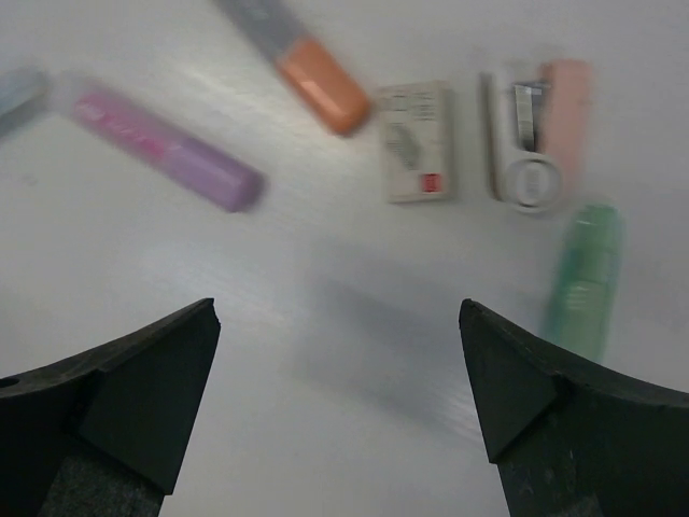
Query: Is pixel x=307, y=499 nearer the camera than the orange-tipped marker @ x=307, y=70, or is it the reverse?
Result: the orange-tipped marker @ x=307, y=70
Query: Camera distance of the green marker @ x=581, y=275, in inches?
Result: 8.0 inches
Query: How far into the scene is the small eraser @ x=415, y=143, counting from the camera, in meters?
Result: 0.195 meters
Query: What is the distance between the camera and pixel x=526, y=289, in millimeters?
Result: 216 millimeters
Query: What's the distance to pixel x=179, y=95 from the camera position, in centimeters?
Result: 21.9 centimeters
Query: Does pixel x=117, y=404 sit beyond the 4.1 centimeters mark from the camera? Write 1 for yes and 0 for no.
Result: 1
